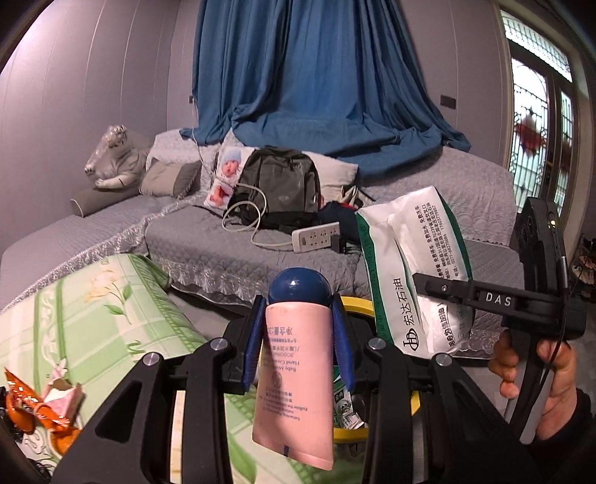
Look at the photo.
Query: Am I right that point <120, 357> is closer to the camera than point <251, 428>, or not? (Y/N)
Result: N.
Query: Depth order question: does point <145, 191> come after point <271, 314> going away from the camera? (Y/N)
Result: Y.
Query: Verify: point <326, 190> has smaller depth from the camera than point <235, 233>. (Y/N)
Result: N.
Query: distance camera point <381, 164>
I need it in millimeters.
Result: Looks like 1078 millimetres.
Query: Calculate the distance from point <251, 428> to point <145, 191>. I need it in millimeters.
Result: roughly 1781 millimetres
